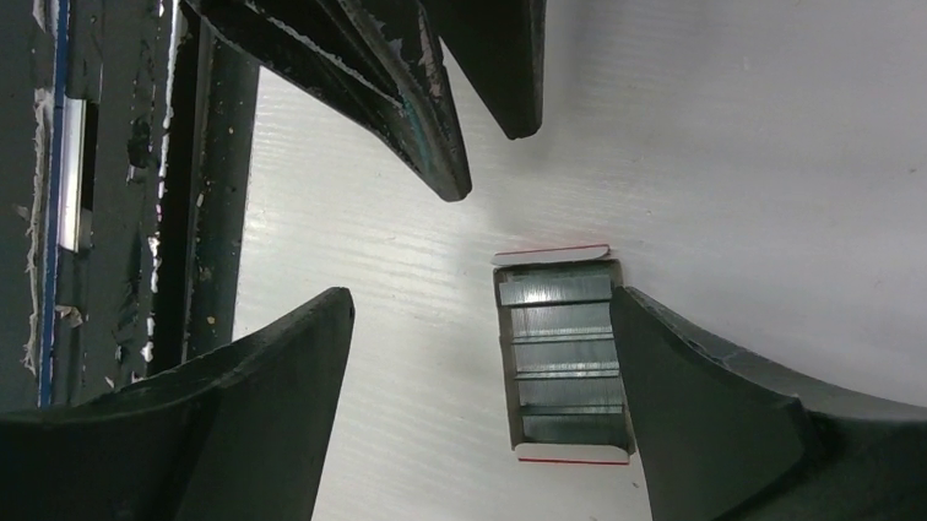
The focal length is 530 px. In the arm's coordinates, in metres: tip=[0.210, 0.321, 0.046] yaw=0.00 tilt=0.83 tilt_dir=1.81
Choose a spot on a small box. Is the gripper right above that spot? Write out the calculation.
Small box: at (554, 283)
Where the gripper would land: (509, 275)
Error right in the picture ≈ 0.016 m
Error up in the picture ≈ -0.002 m
Picture right, in the arm's axes = (cos(yaw), sin(yaw)) = (cos(0.00), sin(0.00)) = (1.000, 0.000)
Picture up, in the arm's axes = (-sin(yaw), cos(yaw)) = (0.000, 1.000)
Move = error right × picture right + error up × picture up = 0.016 × (1.000, 0.000) + (-0.002) × (0.000, 1.000) = (0.016, -0.002) m
New position = tip + move = (0.210, 0.321) + (0.016, -0.002) = (0.226, 0.319) m
Distance to move = √(0.016² + (-0.002)²) = 0.016 m
Lined up (within 0.02 m)? 0.016 < 0.02, so yes
